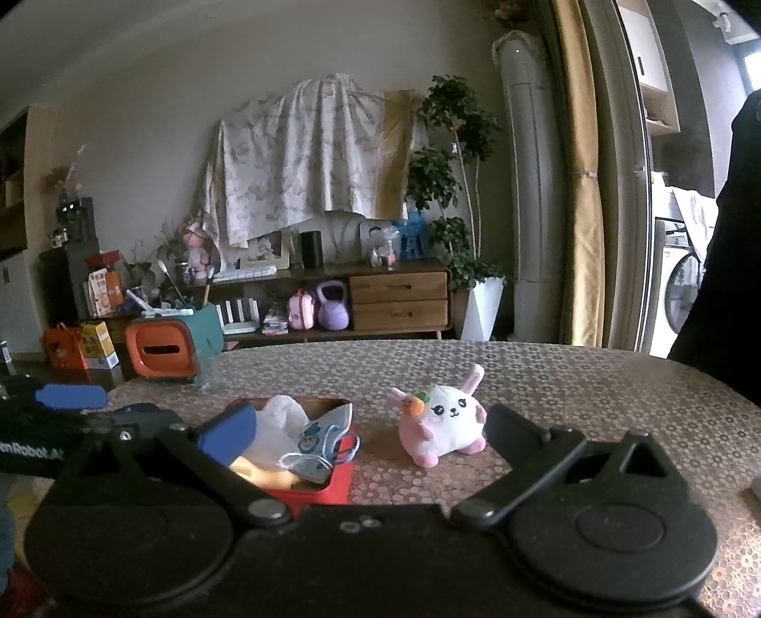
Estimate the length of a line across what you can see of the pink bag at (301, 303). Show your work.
True size ≈ 21.8 cm
Opposite edges: (301, 289), (301, 330)
Size in the image = 330 - 289 = 41 px
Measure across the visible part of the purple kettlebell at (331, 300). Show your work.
True size ≈ 26.2 cm
Opposite edges: (330, 280), (334, 330)
Size in the image = sqrt((334 - 330)^2 + (330 - 280)^2) = 50 px
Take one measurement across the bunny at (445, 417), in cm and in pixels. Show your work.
True size ≈ 10.5 cm
Opposite edges: (399, 431), (482, 407)
Size in the image = sqrt((482 - 399)^2 + (431 - 407)^2) = 86 px
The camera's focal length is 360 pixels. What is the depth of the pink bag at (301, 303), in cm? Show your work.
Distance = focal length * true size / size in the image = 360 * 21.8 / 41 = 191.4 cm
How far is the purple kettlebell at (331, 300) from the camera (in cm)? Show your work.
Distance = focal length * true size / size in the image = 360 * 26.2 / 50 = 188.6 cm
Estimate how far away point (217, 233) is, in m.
1.897
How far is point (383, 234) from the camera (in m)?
1.837
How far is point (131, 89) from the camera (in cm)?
170.8
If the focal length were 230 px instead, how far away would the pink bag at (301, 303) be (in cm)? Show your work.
Distance = focal length * true size / size in the image = 230 * 21.8 / 41 = 122.3 cm
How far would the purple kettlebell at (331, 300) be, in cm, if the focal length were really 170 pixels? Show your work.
Distance = focal length * true size / size in the image = 170 * 26.2 / 50 = 89.1 cm
